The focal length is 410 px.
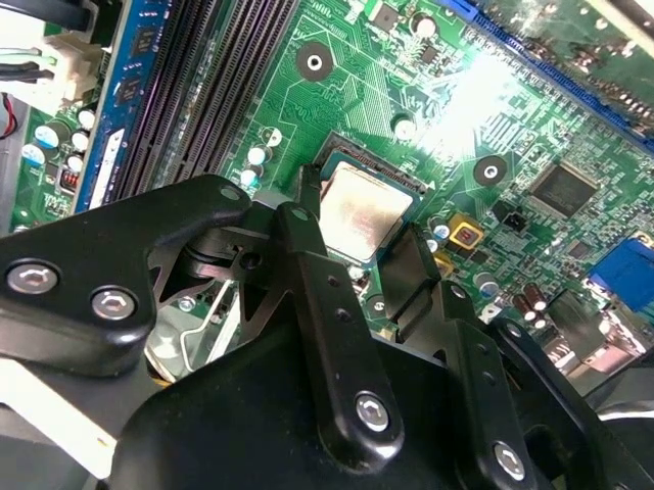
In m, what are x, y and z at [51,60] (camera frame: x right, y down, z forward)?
(-0.077, -0.051, 0.112)

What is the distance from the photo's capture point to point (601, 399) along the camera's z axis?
137 millimetres

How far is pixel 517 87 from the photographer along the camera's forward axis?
13.5 cm

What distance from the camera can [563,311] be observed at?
175mm

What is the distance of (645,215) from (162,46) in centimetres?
18.8

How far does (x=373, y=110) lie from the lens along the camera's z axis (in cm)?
14.1

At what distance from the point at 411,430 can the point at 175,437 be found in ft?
0.13

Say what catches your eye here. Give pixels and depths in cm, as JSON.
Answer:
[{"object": "cpu", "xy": [363, 209], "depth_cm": 15.0}]

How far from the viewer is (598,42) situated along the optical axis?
7.5cm

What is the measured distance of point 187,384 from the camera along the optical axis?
6.1 centimetres

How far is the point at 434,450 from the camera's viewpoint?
7.0 centimetres

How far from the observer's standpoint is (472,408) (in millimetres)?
74

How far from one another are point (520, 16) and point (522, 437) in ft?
0.29

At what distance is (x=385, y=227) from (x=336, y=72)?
5.7cm

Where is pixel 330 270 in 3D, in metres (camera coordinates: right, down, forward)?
(0.001, 0.006, 0.092)

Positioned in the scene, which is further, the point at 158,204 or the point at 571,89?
the point at 571,89

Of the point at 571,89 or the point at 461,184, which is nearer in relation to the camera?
the point at 571,89

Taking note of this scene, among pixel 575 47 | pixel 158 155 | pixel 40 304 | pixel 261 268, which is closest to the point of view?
pixel 40 304
